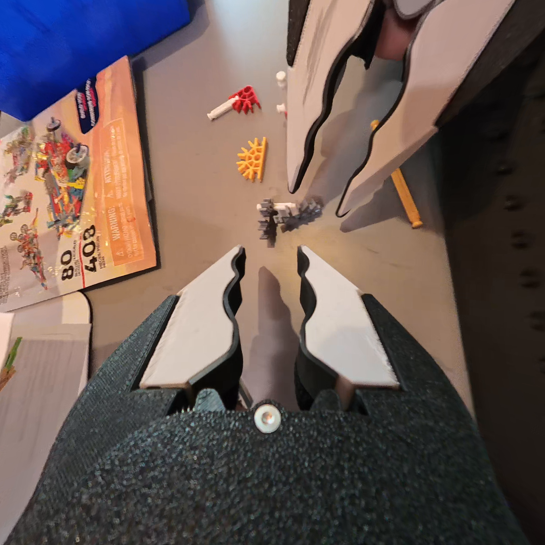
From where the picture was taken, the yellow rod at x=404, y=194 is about 15.7 centimetres away.
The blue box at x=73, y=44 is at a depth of 24.1 centimetres.
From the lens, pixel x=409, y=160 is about 16.5 centimetres away.
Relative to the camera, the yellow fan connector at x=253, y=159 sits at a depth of 19.4 centimetres.
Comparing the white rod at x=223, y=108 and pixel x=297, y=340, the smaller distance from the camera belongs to pixel x=297, y=340.
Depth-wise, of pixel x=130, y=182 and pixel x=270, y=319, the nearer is pixel x=270, y=319.
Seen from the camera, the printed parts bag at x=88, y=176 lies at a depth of 23.8 centimetres.
